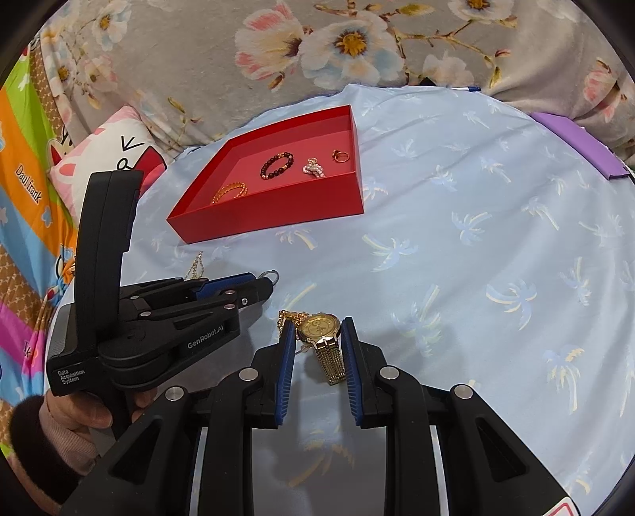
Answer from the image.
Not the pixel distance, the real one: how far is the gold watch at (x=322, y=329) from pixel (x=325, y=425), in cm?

6.7 centimeters

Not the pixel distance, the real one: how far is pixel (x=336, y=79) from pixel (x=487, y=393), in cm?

61.1 centimeters

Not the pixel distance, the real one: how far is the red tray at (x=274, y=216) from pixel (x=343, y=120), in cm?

24.7 centimeters

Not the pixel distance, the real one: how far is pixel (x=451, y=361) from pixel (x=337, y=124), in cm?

39.7 centimeters

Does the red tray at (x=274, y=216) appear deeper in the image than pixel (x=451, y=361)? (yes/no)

yes

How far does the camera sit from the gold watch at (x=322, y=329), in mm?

123 millimeters

